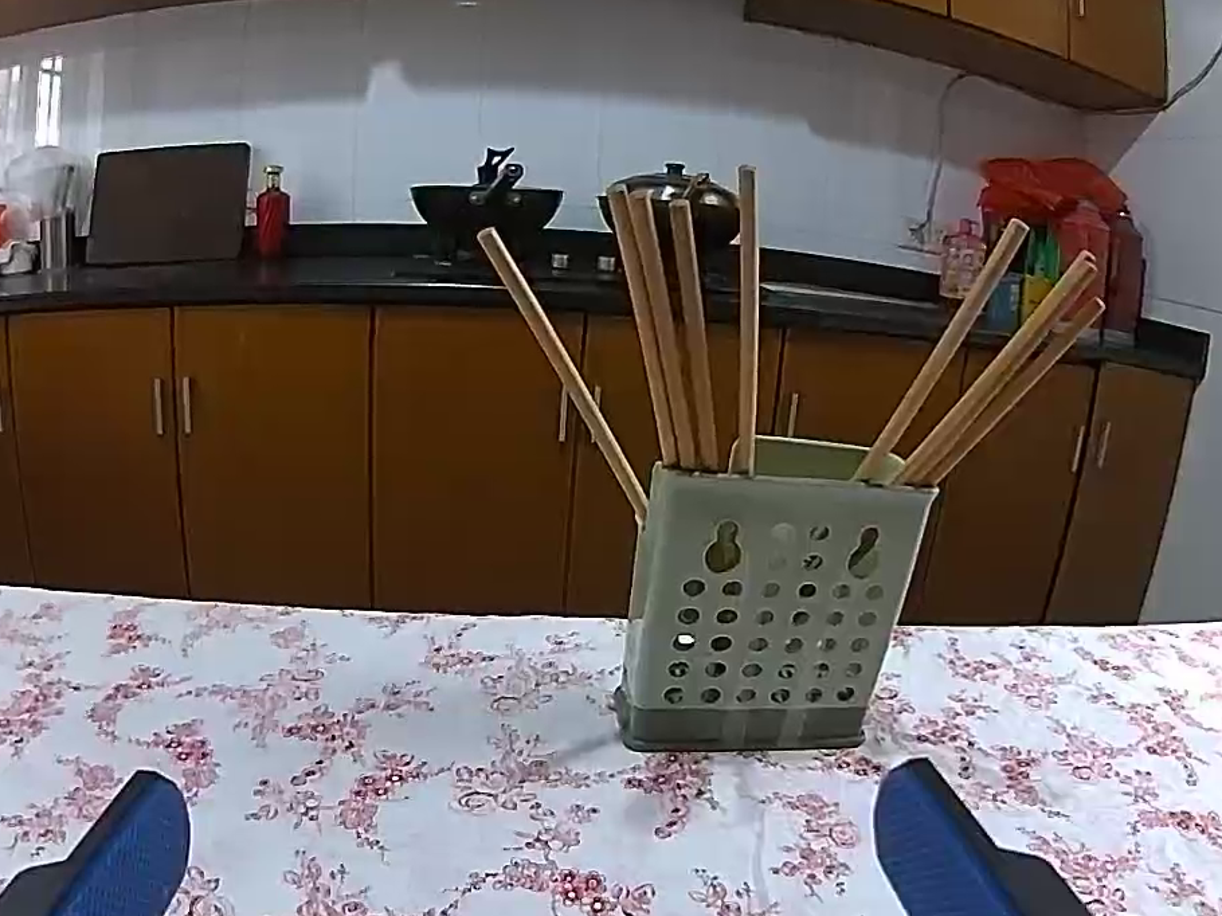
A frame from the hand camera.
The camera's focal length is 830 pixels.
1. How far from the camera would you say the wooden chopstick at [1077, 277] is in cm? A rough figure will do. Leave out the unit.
27
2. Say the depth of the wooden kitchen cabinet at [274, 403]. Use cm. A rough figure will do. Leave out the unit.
144
